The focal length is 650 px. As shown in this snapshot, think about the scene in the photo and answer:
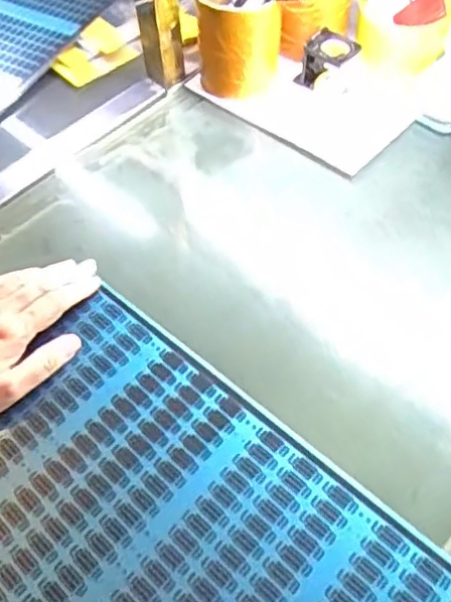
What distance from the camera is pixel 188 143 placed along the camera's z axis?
0.622 meters

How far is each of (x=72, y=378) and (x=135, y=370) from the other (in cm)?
4.5

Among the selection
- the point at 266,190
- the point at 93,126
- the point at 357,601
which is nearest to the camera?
the point at 357,601

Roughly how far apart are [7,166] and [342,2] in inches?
14.87

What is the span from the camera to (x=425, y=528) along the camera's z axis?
415 millimetres

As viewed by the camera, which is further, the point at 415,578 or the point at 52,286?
the point at 52,286

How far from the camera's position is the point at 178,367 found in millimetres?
480

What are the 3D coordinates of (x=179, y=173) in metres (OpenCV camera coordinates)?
(-0.043, -0.119, 0.595)

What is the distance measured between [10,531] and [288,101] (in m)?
0.462

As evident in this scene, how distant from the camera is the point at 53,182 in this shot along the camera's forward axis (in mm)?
599

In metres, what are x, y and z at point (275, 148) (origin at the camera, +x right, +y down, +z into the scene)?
(0.048, -0.148, 0.617)

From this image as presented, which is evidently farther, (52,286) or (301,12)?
(301,12)

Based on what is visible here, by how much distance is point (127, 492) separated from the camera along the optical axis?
0.432 metres

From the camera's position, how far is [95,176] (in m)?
0.604

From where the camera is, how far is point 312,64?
2.105ft

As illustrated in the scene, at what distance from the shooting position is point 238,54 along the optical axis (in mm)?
613

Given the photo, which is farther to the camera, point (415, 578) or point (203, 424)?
point (203, 424)

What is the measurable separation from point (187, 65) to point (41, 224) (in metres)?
0.248

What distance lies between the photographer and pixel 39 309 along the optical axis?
0.485 metres

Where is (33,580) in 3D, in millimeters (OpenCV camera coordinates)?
(-115, 168, 404)

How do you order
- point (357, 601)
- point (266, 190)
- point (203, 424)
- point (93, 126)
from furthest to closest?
point (93, 126) → point (266, 190) → point (203, 424) → point (357, 601)

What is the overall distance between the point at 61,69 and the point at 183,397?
0.390 meters

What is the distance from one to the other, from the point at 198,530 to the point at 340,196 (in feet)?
1.022
